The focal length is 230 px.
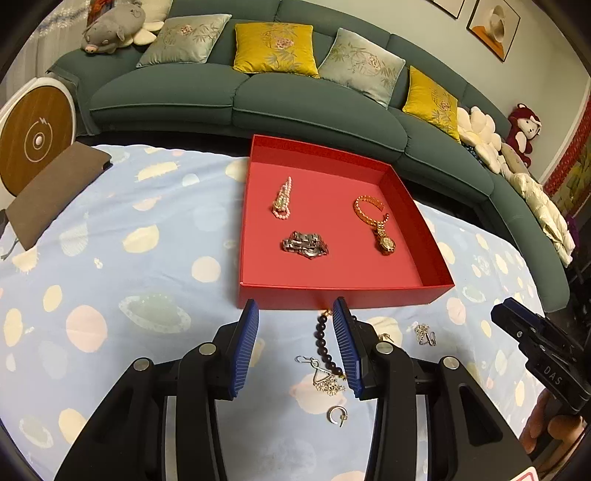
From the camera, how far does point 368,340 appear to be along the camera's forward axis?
0.084 metres

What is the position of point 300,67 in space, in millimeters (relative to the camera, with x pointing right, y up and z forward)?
(18, 871, 848)

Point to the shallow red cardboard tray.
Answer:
(347,293)

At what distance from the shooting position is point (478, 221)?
1.093 meters

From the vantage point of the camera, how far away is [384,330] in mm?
225

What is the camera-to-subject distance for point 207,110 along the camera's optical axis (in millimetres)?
679

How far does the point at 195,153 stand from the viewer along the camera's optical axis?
32.4cm

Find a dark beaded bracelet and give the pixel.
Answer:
[322, 347]

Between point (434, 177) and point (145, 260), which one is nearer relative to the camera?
point (145, 260)

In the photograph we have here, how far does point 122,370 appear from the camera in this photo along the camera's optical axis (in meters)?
0.132

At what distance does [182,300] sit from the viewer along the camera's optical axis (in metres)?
0.190

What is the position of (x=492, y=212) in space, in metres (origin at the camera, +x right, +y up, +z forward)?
(1.102, 0.206, 0.929)

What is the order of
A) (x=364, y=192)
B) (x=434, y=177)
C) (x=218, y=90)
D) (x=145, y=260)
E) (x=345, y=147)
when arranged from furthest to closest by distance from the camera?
1. (x=434, y=177)
2. (x=345, y=147)
3. (x=218, y=90)
4. (x=364, y=192)
5. (x=145, y=260)

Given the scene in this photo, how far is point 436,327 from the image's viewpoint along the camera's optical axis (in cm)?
24.3

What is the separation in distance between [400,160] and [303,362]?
948mm

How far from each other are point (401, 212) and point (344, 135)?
1.886 ft

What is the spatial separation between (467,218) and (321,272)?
4.866 feet

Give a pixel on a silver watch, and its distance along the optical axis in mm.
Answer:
(305,244), 250 mm

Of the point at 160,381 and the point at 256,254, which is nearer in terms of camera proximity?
the point at 160,381

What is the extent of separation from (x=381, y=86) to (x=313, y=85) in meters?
0.414
